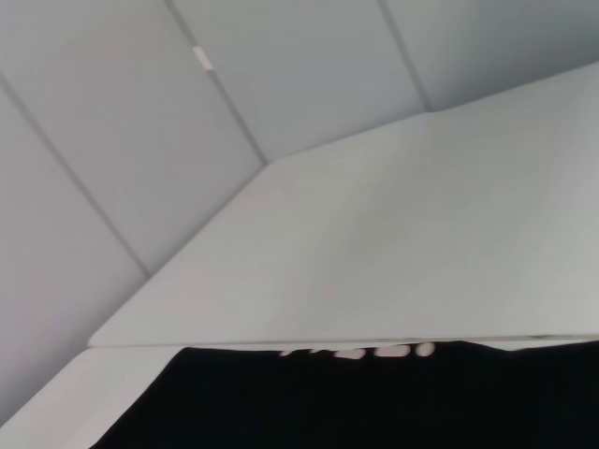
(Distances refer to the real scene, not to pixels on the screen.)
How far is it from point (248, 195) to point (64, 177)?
33.9 cm

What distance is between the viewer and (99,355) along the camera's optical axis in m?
0.805

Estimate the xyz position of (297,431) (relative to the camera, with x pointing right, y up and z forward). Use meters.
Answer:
(-0.006, -0.166, 0.461)

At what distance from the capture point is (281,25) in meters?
1.029

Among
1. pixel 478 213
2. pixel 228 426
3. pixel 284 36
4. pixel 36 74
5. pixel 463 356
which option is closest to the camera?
pixel 463 356

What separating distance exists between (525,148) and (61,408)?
66.3 centimetres

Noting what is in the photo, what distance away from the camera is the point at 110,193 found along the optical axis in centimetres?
96.6

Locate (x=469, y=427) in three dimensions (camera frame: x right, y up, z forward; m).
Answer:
(0.109, -0.134, 0.381)

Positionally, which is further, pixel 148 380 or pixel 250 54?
pixel 250 54

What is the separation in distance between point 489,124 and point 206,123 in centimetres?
55.5

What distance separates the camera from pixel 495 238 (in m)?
0.562

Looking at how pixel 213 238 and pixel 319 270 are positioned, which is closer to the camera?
pixel 319 270

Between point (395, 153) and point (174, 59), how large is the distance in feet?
1.561

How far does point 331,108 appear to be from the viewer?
1084 mm

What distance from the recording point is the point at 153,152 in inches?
40.58

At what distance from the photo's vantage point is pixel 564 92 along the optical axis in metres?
0.786

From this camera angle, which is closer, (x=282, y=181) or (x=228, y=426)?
(x=228, y=426)

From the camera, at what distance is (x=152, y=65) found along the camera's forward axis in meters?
1.047

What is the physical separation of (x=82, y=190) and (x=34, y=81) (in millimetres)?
181

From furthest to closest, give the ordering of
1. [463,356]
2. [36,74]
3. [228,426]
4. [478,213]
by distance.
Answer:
[36,74] → [478,213] → [228,426] → [463,356]

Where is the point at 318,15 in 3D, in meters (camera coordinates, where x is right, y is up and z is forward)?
(0.023, 0.365, 0.987)

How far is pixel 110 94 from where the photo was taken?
3.218ft

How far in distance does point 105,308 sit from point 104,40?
45.6cm
